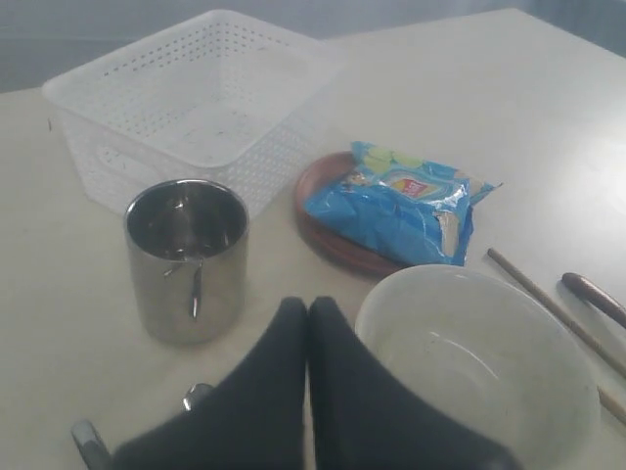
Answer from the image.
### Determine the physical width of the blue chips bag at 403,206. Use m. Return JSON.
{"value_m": 0.098}

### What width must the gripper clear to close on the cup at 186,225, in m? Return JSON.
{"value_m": 0.062}

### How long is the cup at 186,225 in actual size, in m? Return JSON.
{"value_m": 0.099}

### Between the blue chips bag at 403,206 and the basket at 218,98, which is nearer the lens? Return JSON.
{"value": "blue chips bag"}

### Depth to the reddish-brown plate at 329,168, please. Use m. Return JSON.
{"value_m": 0.412}

